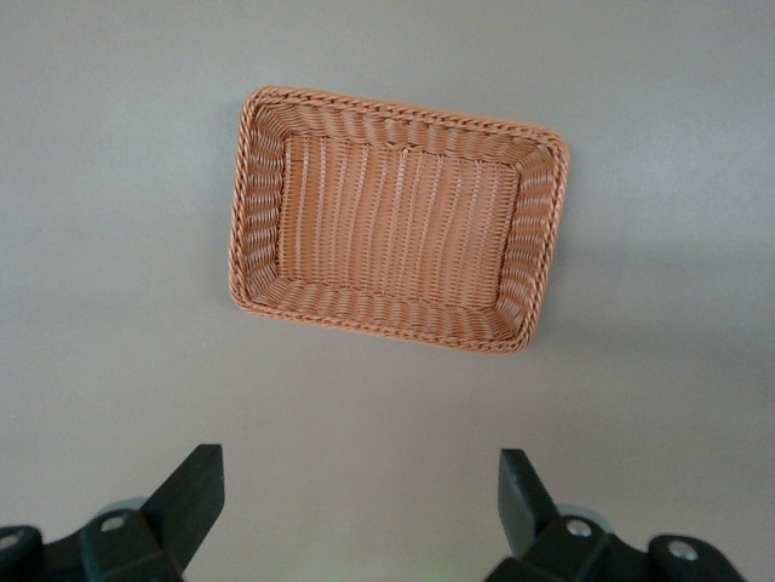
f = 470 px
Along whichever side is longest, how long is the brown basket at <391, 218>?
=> 34.6 cm or so.
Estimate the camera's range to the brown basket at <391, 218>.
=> Depth: 55.6 cm.
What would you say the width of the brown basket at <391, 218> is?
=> Around 24.3 cm across.
